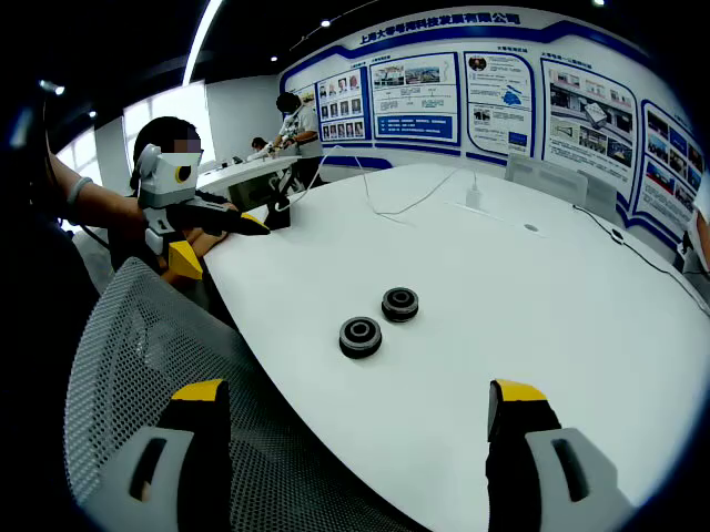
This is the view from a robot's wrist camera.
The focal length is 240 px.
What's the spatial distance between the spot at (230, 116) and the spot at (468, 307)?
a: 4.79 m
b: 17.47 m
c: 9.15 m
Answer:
a
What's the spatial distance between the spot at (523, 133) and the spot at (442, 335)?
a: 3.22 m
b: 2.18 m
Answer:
b
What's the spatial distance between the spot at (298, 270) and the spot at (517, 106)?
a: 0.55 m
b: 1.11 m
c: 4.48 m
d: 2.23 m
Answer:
d
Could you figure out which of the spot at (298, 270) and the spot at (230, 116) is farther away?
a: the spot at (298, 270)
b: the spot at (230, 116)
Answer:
b
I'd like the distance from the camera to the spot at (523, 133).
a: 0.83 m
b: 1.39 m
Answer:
b
